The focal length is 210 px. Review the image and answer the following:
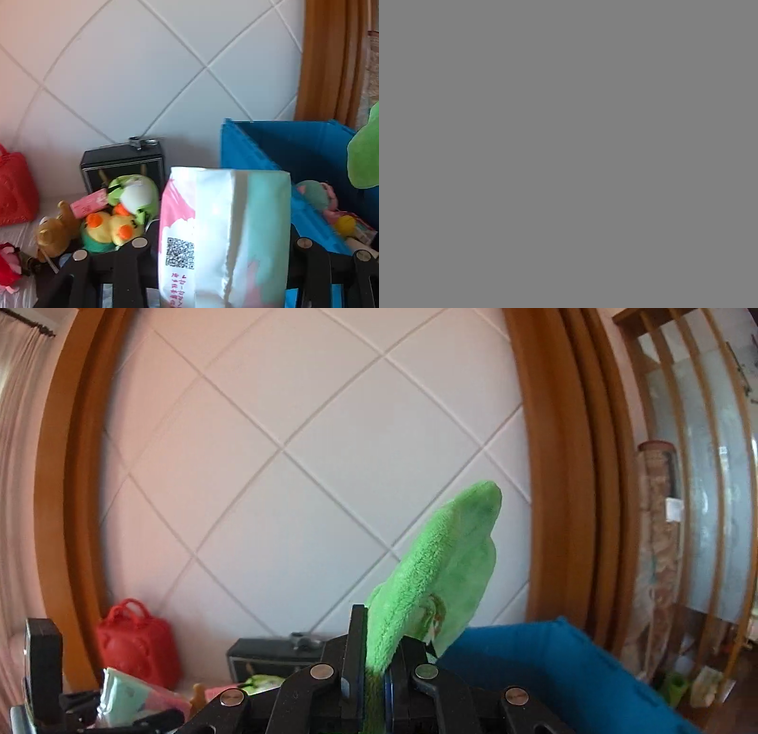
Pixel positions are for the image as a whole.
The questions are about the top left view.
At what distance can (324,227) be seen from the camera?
193 millimetres

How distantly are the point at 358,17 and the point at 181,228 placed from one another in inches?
41.38

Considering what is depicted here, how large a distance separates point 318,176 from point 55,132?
939 mm

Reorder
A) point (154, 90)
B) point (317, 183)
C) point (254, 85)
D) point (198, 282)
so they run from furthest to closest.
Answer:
point (254, 85) > point (154, 90) > point (317, 183) > point (198, 282)

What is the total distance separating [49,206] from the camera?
0.635 meters

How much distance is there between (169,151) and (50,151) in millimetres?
473

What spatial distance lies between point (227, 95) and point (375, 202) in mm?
659

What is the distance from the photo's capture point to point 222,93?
0.782m

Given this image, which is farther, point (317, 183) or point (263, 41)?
point (263, 41)

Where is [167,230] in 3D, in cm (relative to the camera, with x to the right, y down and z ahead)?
(-0.9, 2.9, 7.4)

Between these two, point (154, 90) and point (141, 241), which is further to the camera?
point (154, 90)

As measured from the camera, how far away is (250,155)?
386 mm

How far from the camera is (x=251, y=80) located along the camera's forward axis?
0.800 metres

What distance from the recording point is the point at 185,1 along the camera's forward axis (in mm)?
570

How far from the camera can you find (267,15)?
679mm

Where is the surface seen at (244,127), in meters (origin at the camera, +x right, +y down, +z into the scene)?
(0.158, -0.077, 0.576)

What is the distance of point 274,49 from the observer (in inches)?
30.20
